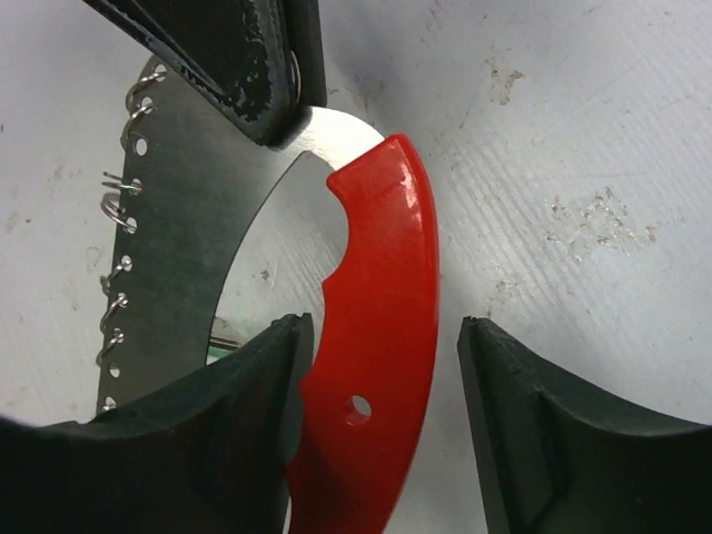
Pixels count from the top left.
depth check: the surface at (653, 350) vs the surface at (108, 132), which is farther It would be the surface at (108, 132).
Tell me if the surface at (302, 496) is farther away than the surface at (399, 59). Nope.
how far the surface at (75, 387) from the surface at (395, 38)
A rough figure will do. That's roughly 22cm.
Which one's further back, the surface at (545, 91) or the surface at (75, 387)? That's the surface at (75, 387).
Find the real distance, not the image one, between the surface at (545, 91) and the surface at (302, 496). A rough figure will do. The distance is about 17cm.
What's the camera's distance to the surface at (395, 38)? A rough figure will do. I'd estimate 21cm.
